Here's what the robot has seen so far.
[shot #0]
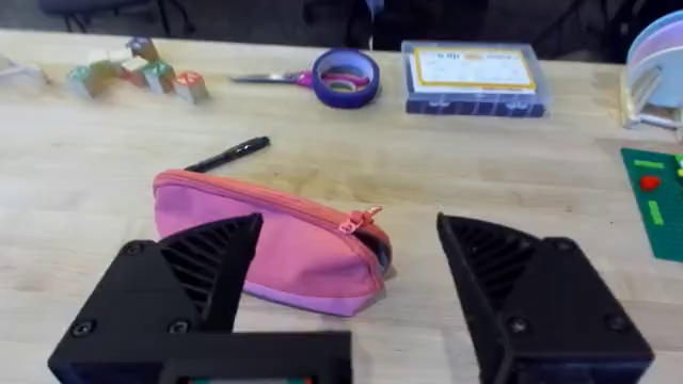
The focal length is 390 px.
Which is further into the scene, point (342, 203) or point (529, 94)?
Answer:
Point (529, 94)
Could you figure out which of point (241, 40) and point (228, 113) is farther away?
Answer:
Point (241, 40)
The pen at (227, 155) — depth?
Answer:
~478 mm
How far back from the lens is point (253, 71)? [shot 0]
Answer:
~601 mm
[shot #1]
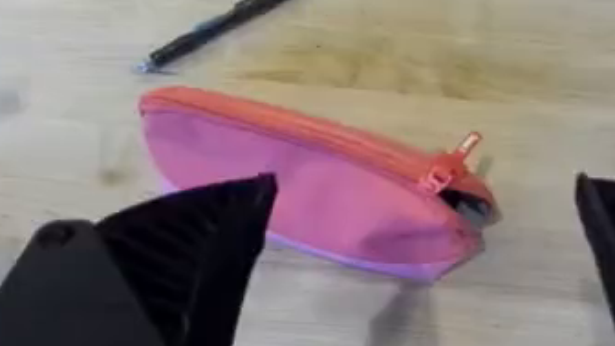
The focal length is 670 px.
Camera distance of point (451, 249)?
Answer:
~410 mm
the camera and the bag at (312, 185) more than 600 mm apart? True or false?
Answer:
False
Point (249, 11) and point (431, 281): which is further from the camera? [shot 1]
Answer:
Point (249, 11)
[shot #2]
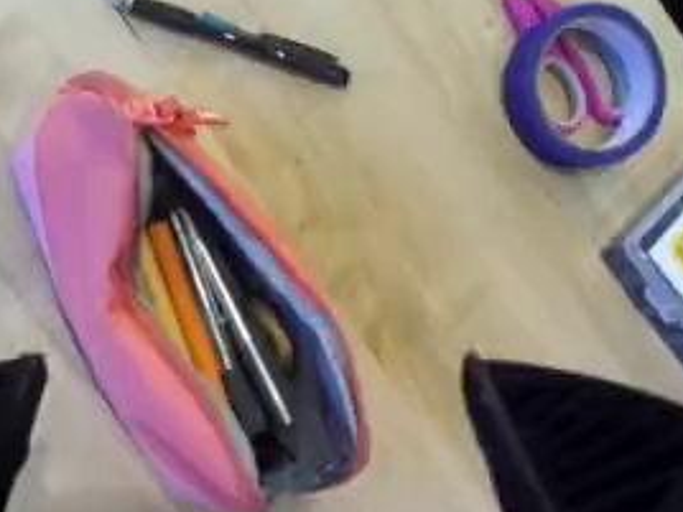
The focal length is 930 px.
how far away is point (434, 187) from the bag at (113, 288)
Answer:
~230 mm
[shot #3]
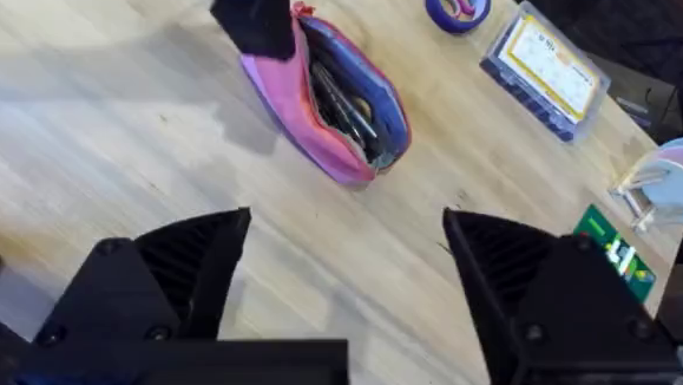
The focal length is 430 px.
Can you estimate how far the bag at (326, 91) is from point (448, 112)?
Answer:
~197 mm
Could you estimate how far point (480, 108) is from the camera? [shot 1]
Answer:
~473 mm
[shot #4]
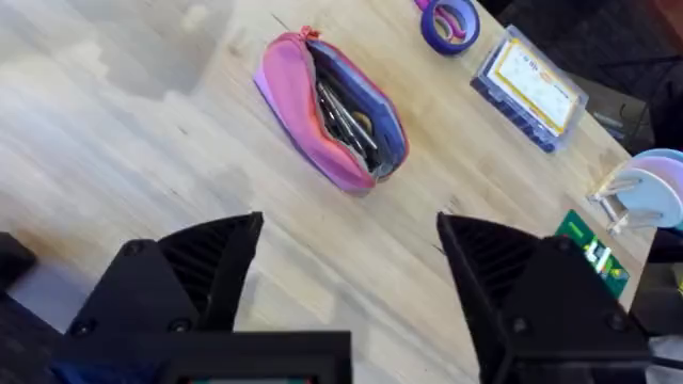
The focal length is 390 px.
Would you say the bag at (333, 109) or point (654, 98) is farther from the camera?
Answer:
Point (654, 98)
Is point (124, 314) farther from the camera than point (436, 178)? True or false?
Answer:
False
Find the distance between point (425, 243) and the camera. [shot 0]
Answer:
~410 mm
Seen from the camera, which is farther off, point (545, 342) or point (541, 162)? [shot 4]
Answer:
Point (541, 162)
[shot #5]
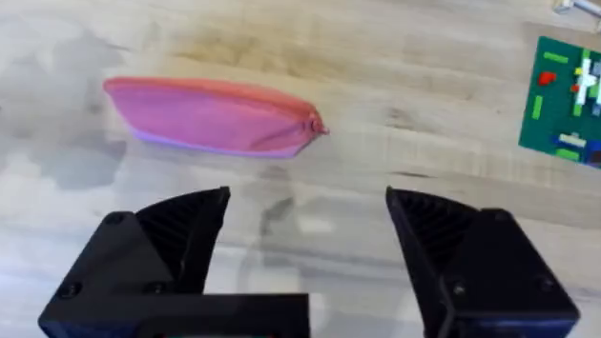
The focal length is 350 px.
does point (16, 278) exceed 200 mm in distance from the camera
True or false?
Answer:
True
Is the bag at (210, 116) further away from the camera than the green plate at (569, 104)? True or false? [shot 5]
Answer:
False
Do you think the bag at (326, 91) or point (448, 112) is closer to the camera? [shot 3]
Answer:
The bag at (326, 91)
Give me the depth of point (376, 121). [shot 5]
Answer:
~449 mm
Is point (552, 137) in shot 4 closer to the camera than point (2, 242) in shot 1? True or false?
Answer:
False
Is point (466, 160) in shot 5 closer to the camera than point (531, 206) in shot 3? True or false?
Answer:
True
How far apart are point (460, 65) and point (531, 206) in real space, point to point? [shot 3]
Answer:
~232 mm
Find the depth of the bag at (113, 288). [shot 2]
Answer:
~387 mm
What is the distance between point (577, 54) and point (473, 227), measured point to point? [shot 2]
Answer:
~133 mm
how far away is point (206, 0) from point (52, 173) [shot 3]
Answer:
~263 mm
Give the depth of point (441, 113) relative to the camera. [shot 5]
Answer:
~454 mm
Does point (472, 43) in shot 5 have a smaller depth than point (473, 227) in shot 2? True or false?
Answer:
True
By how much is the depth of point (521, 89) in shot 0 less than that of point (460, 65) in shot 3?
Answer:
115 mm
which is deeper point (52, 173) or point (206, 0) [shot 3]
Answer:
Point (206, 0)
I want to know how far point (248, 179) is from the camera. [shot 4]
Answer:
~491 mm
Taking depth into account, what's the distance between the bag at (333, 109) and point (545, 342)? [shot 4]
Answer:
~440 mm
